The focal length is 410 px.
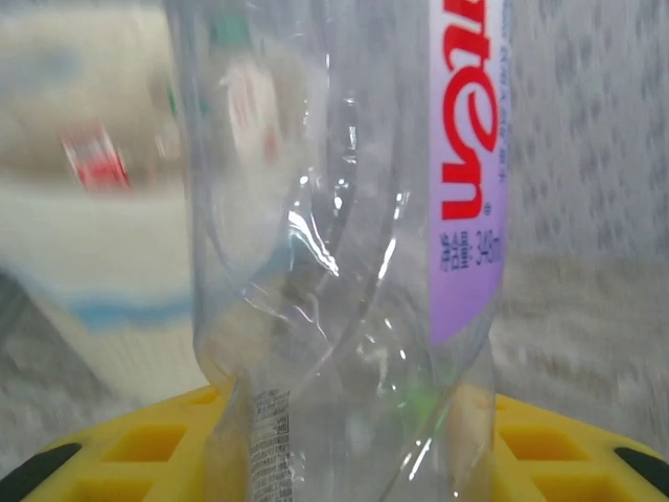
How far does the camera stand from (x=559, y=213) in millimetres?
649

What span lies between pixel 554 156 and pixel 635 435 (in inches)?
14.38

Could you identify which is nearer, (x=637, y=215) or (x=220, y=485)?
(x=220, y=485)

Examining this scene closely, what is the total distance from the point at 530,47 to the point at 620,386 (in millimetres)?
437

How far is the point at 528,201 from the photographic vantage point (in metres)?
0.625

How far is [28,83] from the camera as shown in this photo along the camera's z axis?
32.6cm

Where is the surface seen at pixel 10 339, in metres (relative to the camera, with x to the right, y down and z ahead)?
(-0.362, 0.096, 0.446)

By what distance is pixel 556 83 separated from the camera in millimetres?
490

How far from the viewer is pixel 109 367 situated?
0.343 meters

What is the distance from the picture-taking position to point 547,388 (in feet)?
1.668

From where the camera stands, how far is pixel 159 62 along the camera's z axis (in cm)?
37.9

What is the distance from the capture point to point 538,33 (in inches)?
17.61

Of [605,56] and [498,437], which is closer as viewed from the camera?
[498,437]

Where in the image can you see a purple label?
(466, 282)

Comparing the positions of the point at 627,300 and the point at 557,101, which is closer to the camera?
the point at 557,101

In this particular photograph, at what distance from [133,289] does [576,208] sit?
0.642 meters

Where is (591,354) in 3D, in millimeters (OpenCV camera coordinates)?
(344, 140, 555)

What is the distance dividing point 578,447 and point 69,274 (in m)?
0.249
